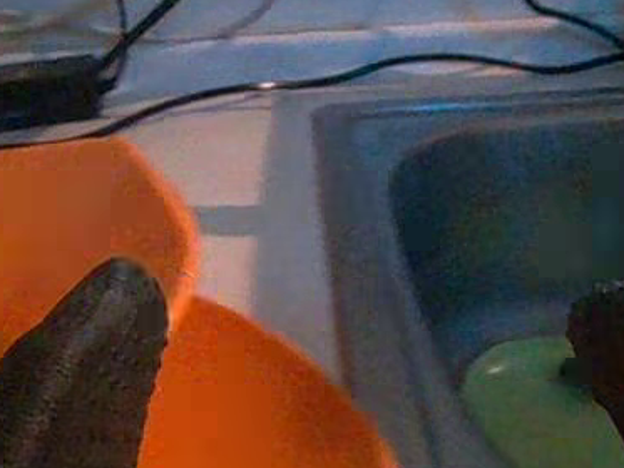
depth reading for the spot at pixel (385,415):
213 mm.
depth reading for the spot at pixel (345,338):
251 mm.
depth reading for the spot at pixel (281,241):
320 mm.
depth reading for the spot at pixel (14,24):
480 mm.
